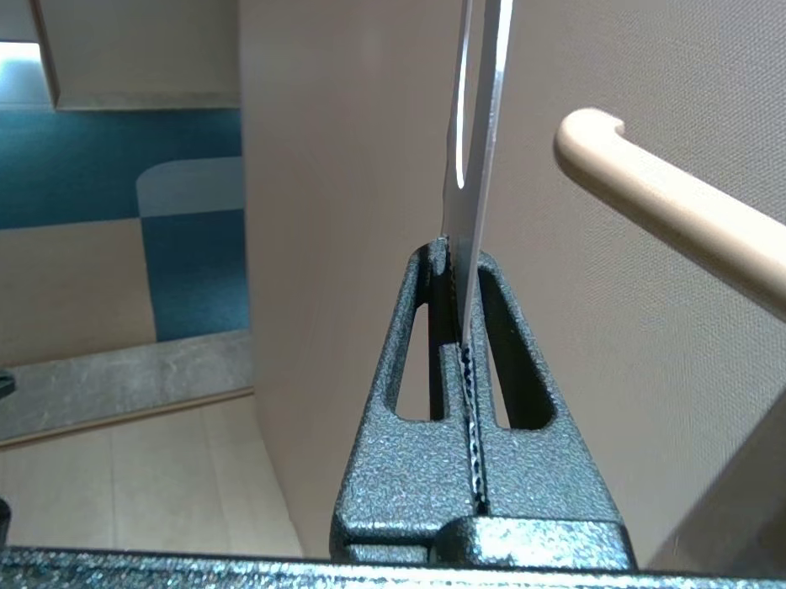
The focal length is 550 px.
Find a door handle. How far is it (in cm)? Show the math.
Pixel: (740, 252)
Edges: (733, 287), (773, 219)
Apparent size = sqrt((773 - 733)^2 + (287 - 219)^2) = 79 px
Actual size ≈ 1.8 cm
Depth = focal length * actual size / apparent size = 550 * 1.8 / 79 = 12.5 cm
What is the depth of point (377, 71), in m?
0.45
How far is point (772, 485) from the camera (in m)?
0.19
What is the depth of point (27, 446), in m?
1.16
